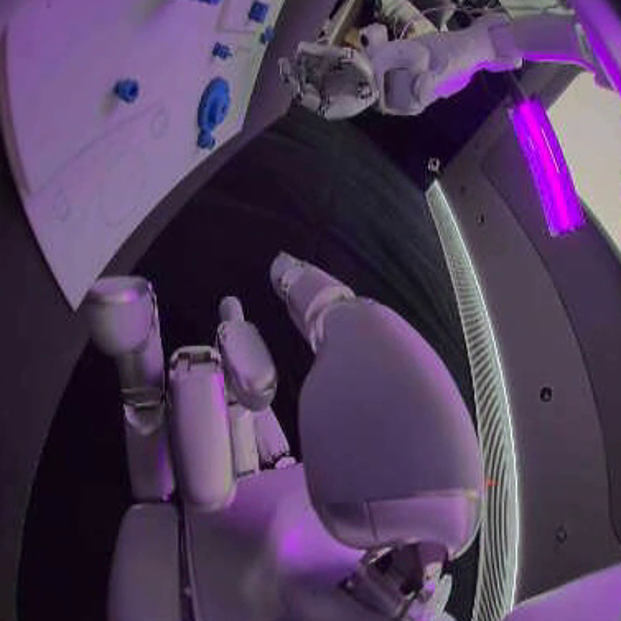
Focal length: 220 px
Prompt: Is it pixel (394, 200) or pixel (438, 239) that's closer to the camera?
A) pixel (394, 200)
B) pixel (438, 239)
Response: A)

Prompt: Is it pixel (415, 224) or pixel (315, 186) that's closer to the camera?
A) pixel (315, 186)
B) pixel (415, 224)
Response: A)

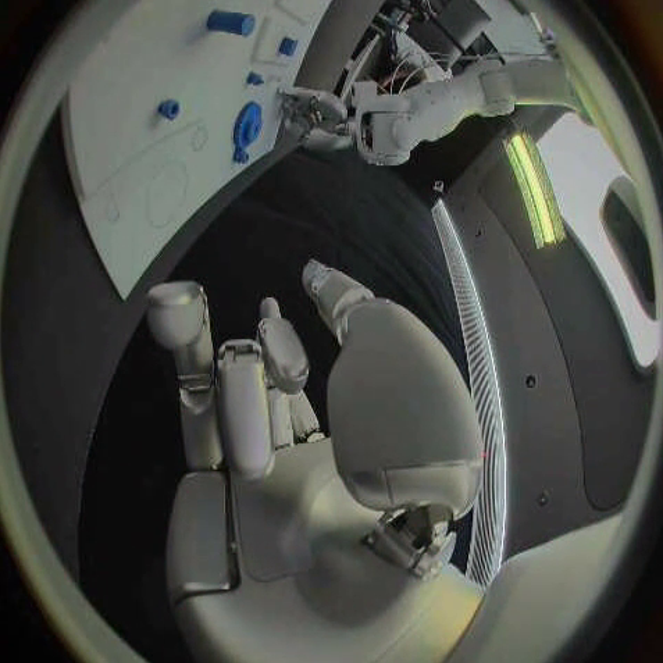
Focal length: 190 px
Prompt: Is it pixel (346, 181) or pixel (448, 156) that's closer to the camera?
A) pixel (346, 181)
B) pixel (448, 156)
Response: A)

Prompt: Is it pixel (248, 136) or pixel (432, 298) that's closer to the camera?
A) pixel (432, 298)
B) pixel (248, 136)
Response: B)

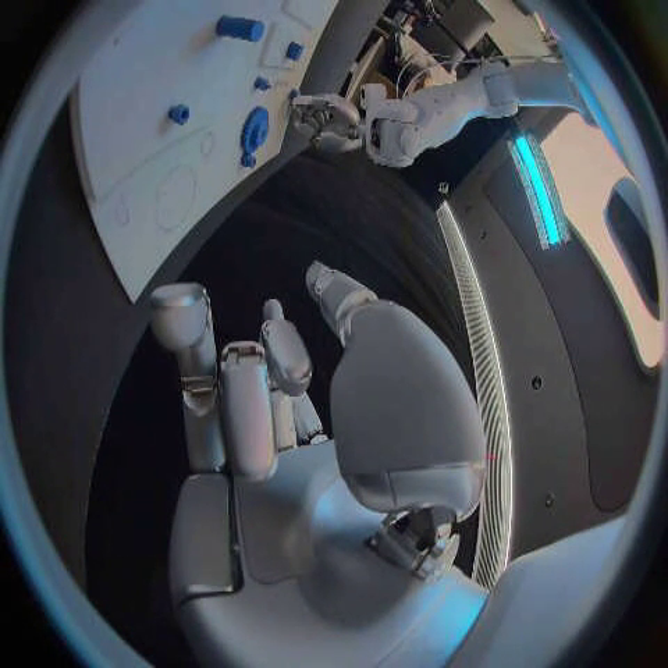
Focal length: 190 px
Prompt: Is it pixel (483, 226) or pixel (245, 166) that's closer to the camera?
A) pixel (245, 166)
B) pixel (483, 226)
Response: A)

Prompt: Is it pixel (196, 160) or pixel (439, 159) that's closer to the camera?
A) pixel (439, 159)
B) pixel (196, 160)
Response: B)

